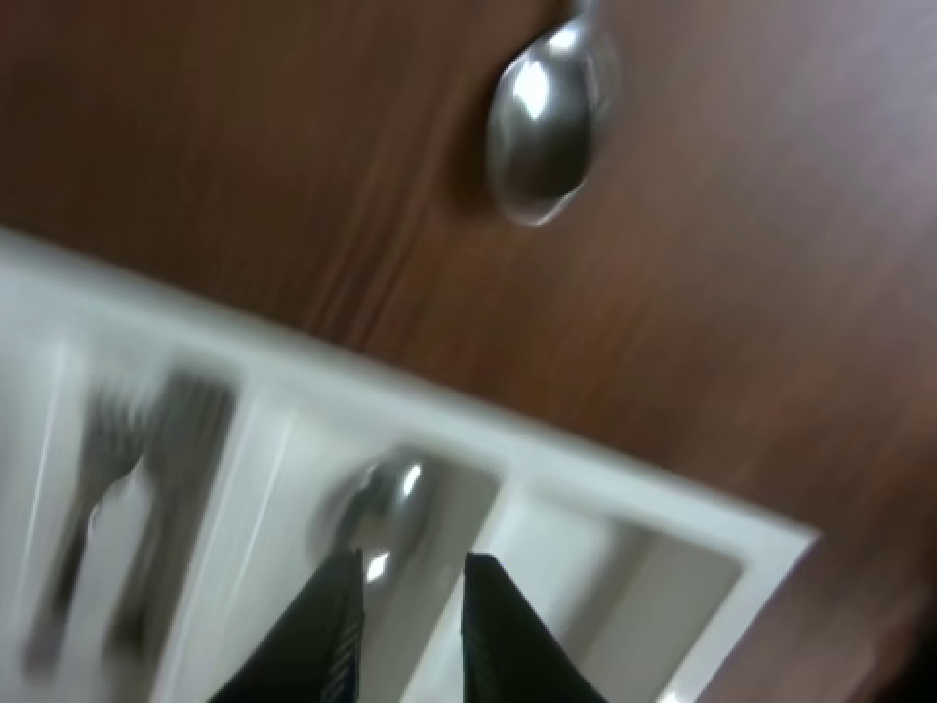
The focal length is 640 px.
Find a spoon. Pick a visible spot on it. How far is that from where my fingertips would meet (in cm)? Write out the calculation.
Where the fingertips would meet: at (404, 581), depth ≈ 9.5 cm
Spoon: at (553, 94), depth ≈ 23.8 cm
Ahead = object depth − fingertip depth = 23.8 − 9.5 = 14.3 cm
Right of the fingertips ≈ 5.6 cm
Down from the fingertips ≈ -13.1 cm
Total distance = √(ahead² + right² + down²) = √(14.3² + 5.6² + (-13.1)²) = 20.2 cm
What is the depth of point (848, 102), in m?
0.235
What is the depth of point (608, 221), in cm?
25.2
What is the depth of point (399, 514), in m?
0.295
